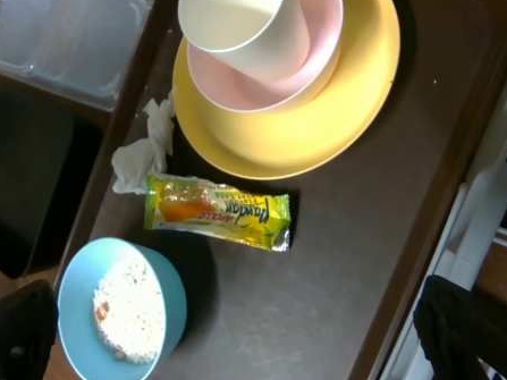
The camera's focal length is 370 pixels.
[request] The green-and-yellow wrapper narrower than 2 centimeters?
[reply] No.
[request] What 3D move in camera directions (left/right, up/down, forward/back) takes the green-and-yellow wrapper at (202, 207) to the position of the pale pink bowl at (231, 91)? (in centimetres)
[reply] Right by 2.5 centimeters, up by 9.2 centimeters, back by 2.1 centimeters.
[request] Which way does the green-and-yellow wrapper have to go in the picture to reach the white cup? Up or down?
[reply] Up.
